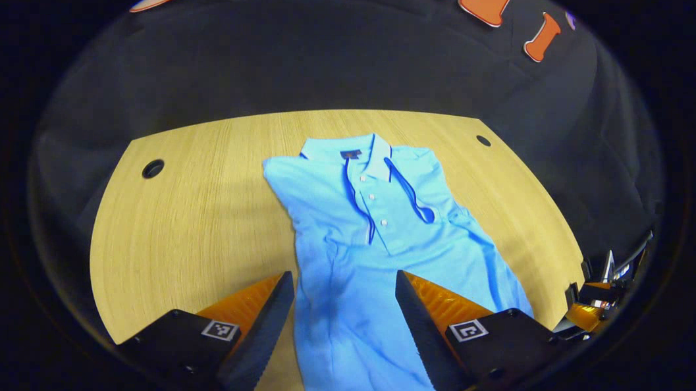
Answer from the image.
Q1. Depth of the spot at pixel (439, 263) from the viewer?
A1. 25.6 cm

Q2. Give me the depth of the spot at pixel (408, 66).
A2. 36.8 cm

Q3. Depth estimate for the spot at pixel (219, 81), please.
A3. 30.2 cm

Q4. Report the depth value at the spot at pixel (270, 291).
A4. 11.5 cm

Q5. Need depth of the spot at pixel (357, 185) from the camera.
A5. 32.9 cm

